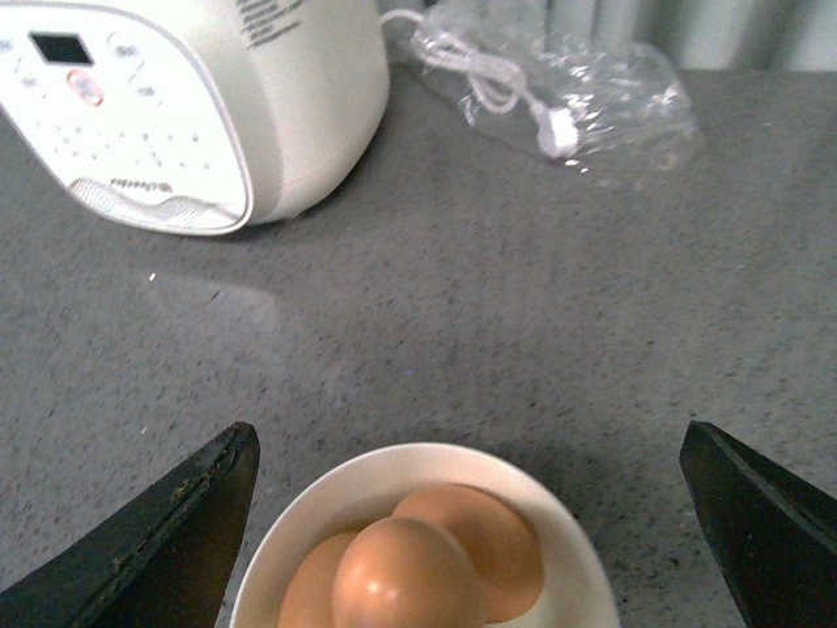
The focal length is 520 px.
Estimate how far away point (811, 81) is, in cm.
41.2
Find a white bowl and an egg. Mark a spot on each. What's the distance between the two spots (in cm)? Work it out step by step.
White bowl: at (358, 491), depth ~ 19.0 cm
Egg: at (498, 539), depth ~ 17.5 cm
Gap across the image ~ 5.0 cm
Depth gap = 19.0 - 17.5 = 1.5 cm
Total distance = sqrt(gap across the image**2 + depth gap**2) = sqrt(5.0**2 + 1.5**2) = 5.2 cm
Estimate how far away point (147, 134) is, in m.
0.272
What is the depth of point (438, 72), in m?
0.447
